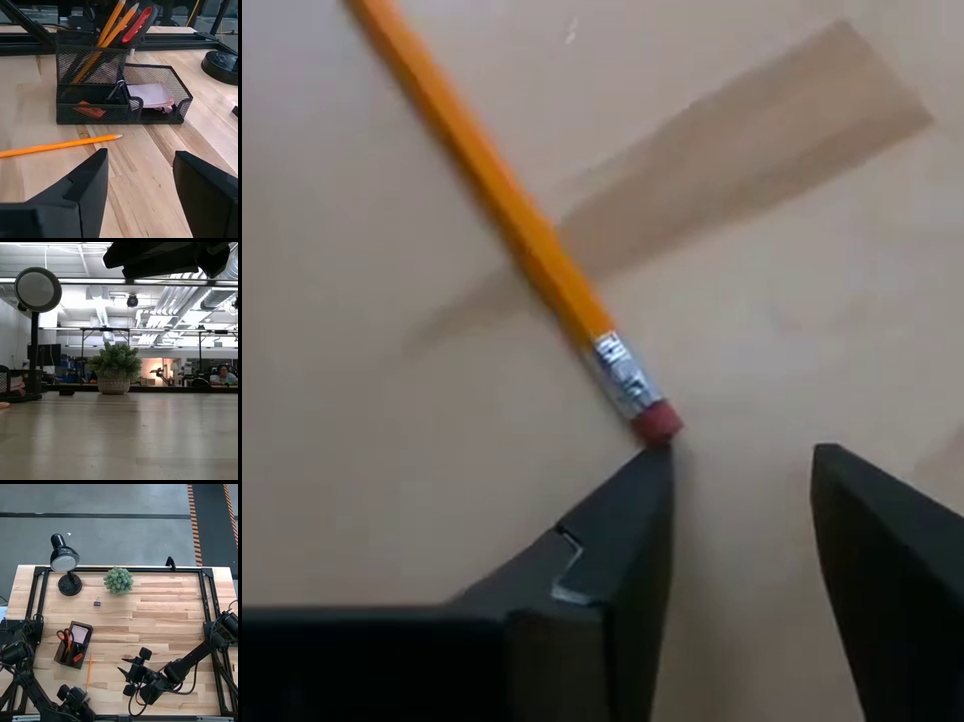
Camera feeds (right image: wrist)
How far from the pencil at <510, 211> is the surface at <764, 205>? Around 4.9 cm.
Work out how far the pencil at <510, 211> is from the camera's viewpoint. That's 11.9 cm.
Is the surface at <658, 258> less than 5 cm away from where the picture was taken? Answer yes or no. No.
